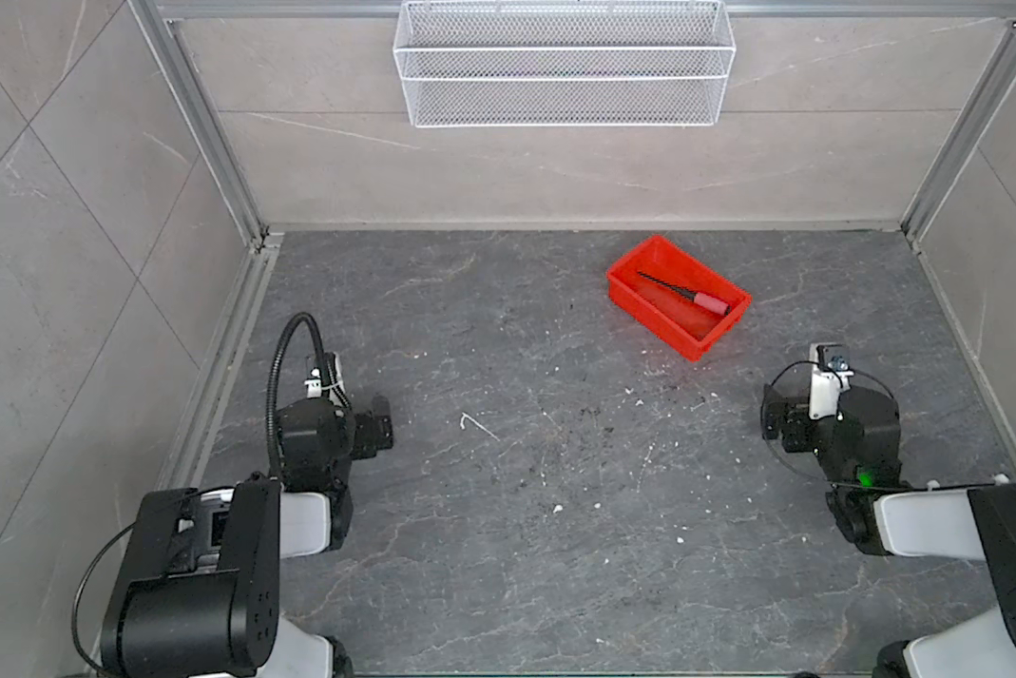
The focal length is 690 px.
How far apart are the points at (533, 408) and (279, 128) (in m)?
0.603
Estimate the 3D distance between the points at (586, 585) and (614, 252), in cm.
55.9
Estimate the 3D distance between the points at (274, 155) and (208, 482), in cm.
53.1
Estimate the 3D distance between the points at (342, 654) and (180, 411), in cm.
53.5
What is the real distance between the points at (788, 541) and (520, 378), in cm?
42.5
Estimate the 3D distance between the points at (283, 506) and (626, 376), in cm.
57.1
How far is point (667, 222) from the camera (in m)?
1.266
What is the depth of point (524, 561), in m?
0.864
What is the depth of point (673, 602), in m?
0.836
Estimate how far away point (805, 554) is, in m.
0.872
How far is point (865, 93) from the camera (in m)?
1.069
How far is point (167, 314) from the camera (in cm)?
100.1
